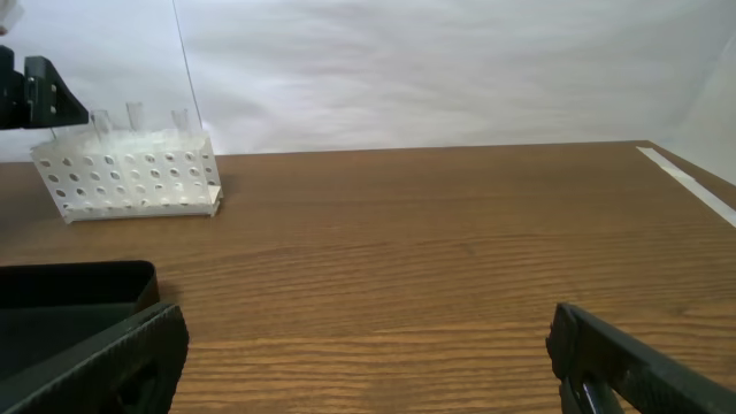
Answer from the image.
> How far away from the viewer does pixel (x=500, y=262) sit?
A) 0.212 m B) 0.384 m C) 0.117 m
B)
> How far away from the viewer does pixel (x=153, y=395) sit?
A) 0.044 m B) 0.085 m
B)
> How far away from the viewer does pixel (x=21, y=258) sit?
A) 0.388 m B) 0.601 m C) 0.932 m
A)
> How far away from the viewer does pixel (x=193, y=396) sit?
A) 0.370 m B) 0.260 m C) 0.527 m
B)
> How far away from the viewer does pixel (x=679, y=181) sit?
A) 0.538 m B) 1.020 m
A)
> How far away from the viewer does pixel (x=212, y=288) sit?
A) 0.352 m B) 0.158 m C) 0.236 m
A)
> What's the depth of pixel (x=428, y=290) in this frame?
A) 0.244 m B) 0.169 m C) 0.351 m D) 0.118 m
C)
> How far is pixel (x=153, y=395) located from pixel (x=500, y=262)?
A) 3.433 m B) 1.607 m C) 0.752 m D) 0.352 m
D)
